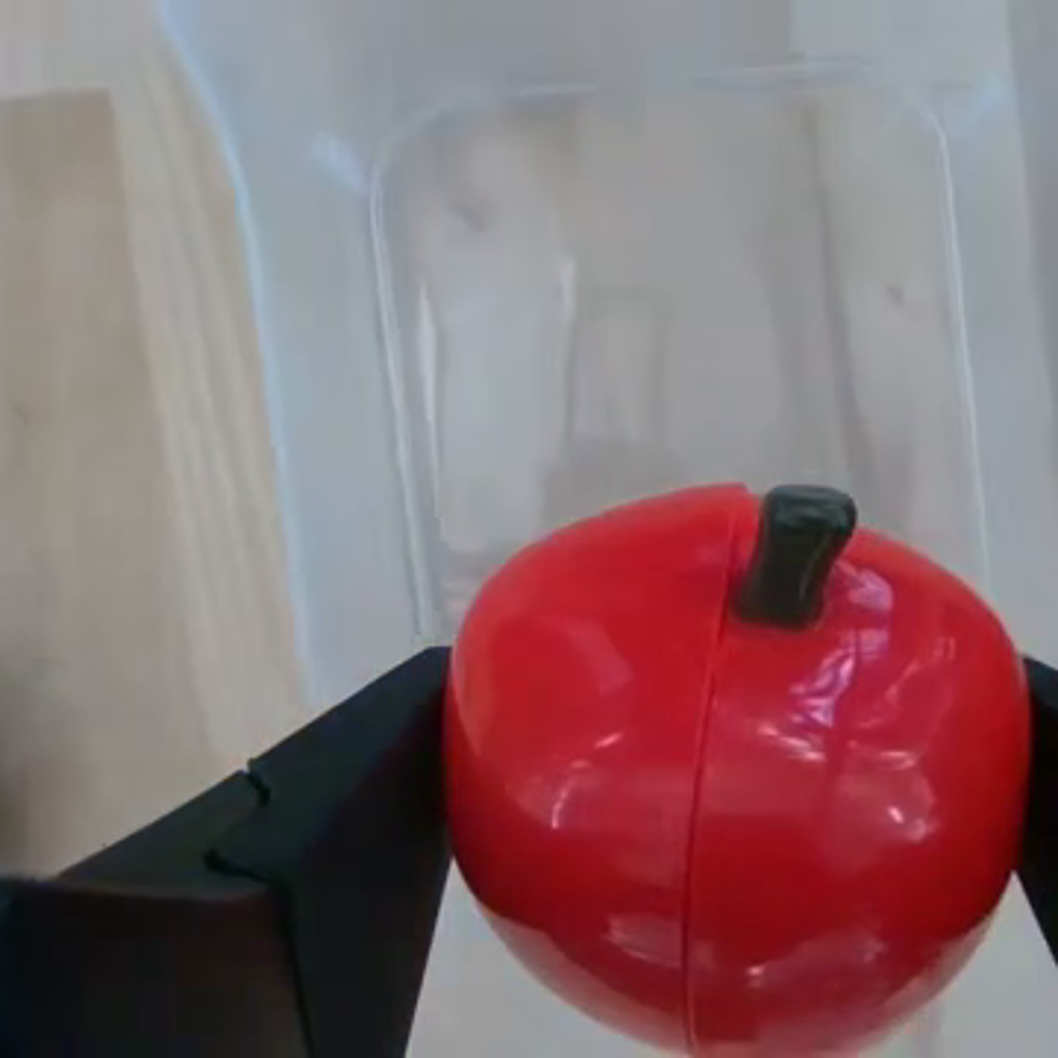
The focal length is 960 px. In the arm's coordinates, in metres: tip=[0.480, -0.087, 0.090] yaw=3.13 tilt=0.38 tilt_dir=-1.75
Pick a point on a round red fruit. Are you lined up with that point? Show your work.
Round red fruit: at (718, 771)
Where the gripper would land: (742, 703)
Offset right in the image ~ -0.007 m
Offset up in the image ~ 0.000 m
Image right, in the arm's axes = (cos(yaw), sin(yaw)) = (cos(3.13), sin(3.13)) = (-1.000, 0.012)
Image up, in the arm's axes = (-sin(yaw), cos(yaw)) = (-0.012, -1.000)
Move = offset right * image right + offset up * image up = -0.007 * (-1.000, 0.012) + 0.000 * (-0.012, -1.000) = (0.007, 0.000) m
New position = tip + move = (0.480, -0.087) + (0.007, 0.000) = (0.487, -0.087) m
Distance to move = sqrt(0.007**2 + 0.000**2) = 0.007 m
Lined up (within 0.02 m)? 0.007 < 0.02, so yes
